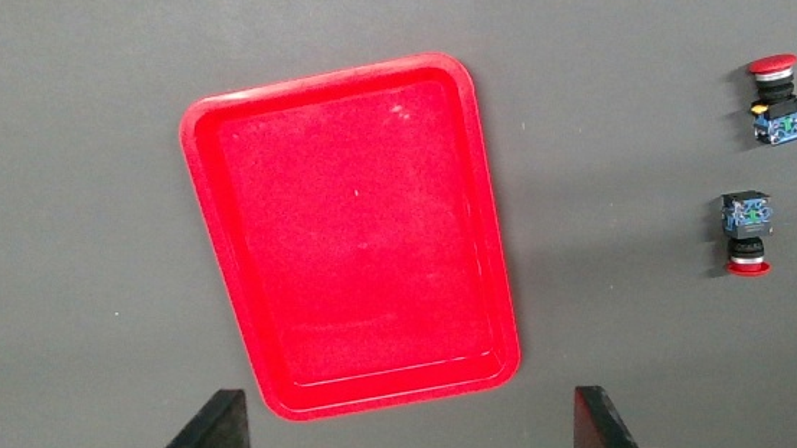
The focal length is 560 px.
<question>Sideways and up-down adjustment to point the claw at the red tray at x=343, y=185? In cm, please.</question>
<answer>left: 9.0 centimetres, then up: 5.7 centimetres</answer>
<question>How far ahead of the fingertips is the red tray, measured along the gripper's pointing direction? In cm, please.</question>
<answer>37.7 centimetres</answer>
